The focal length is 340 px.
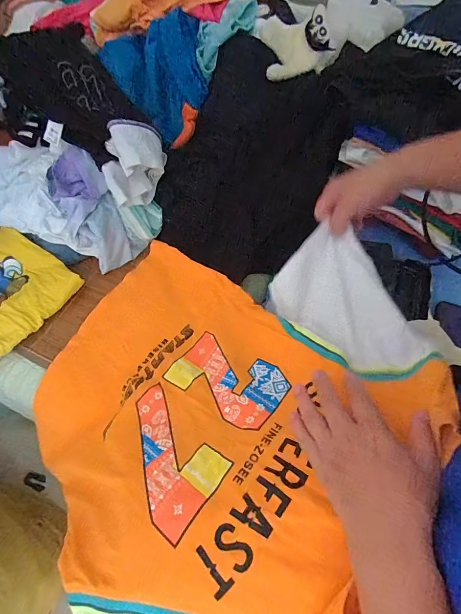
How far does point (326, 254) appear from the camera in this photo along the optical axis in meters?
0.44

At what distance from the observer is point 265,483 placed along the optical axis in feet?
1.06

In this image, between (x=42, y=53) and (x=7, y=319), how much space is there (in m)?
0.42

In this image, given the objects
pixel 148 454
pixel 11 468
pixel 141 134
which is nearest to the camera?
pixel 148 454

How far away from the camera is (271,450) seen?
13.74 inches

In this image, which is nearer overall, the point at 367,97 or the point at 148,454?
the point at 148,454

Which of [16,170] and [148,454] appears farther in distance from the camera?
[16,170]

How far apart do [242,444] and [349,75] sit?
56.2cm

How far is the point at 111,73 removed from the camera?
0.56 m

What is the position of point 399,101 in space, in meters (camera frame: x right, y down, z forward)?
(0.260, -0.316, 0.522)

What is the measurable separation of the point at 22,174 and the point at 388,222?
621 millimetres

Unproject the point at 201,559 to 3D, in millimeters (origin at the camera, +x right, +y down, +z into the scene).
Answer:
(-25, 222, 298)

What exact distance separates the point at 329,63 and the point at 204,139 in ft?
0.76

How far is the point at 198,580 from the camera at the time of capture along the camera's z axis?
292 mm

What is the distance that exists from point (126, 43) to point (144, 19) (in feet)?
0.18

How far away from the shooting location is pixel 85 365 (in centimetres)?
51.4

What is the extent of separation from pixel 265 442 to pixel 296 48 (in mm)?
578

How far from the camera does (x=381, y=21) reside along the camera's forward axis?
734 millimetres

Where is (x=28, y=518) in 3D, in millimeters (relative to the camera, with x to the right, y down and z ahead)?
(-391, 410, 654)

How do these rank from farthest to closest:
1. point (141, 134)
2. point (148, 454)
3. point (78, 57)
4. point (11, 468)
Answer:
point (11, 468), point (78, 57), point (141, 134), point (148, 454)

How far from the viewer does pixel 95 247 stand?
55.2 cm

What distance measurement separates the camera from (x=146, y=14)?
1.910ft

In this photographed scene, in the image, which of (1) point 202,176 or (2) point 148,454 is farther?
(1) point 202,176
